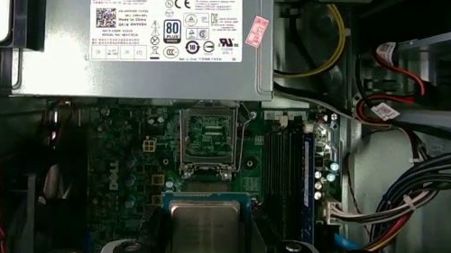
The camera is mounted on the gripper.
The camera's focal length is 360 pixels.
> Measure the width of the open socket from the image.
4.8cm
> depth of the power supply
18.1cm
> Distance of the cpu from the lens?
14.9cm
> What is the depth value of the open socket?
31.8cm
